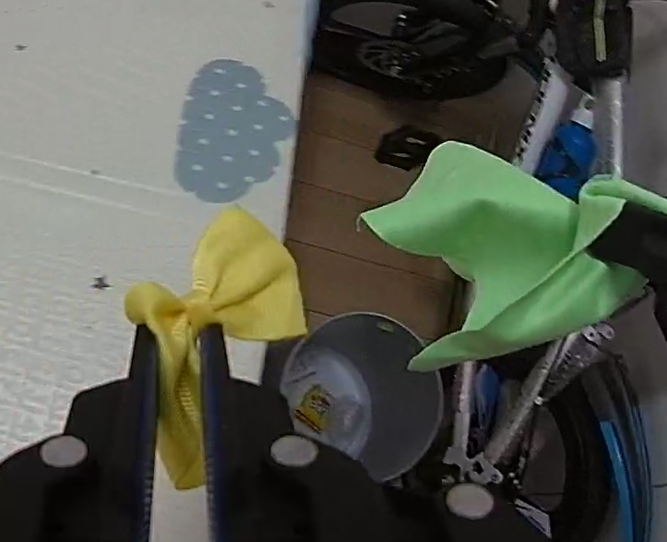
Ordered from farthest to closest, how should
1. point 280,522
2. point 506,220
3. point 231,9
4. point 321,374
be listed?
1. point 321,374
2. point 231,9
3. point 506,220
4. point 280,522

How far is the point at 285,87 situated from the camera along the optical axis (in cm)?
54.5

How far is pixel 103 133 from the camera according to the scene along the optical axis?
0.46 meters

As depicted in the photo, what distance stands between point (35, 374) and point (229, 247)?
1.087ft

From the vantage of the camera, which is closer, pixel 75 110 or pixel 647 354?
pixel 75 110

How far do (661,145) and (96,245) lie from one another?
0.82 metres

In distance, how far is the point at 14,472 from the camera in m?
0.07

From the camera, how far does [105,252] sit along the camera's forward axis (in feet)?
1.42

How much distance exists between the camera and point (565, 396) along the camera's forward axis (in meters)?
0.71

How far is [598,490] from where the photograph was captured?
25.58 inches

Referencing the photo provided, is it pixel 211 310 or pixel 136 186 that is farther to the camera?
pixel 136 186

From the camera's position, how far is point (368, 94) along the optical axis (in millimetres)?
1232

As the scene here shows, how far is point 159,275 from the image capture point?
0.44m

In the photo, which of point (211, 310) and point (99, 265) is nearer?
point (211, 310)

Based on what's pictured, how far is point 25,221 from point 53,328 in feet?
0.32

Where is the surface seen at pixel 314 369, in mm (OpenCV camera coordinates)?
(-29, 167, 957)

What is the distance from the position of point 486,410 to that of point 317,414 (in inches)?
11.19

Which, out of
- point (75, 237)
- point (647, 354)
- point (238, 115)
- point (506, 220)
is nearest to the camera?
point (506, 220)

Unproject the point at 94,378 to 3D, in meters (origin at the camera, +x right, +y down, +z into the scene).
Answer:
(-0.177, 0.085, 0.398)

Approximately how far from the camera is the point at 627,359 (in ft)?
2.46

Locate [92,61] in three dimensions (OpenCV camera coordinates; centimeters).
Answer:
(-22.7, -20.3, 48.3)

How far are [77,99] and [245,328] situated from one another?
16.96 inches

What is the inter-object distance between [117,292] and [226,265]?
0.33 metres
